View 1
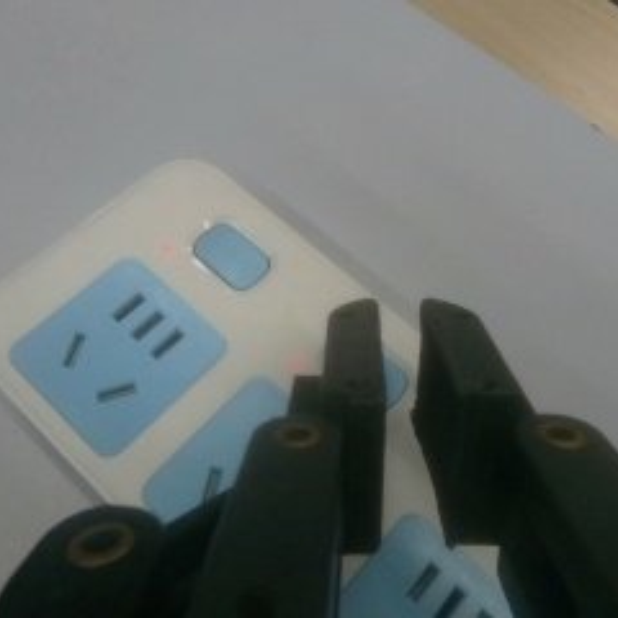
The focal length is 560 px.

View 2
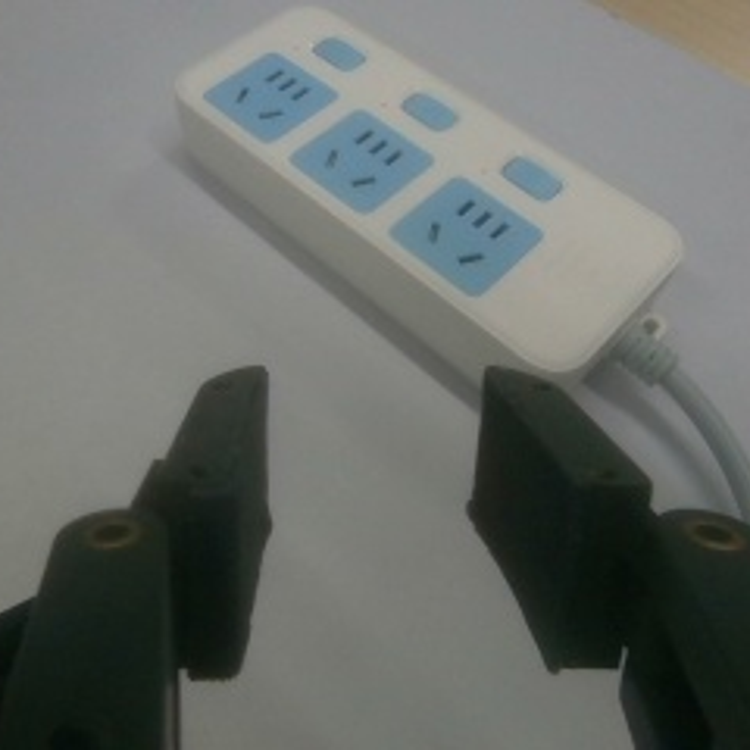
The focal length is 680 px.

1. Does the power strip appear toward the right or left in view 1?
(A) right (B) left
B
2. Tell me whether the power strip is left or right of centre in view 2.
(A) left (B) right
B
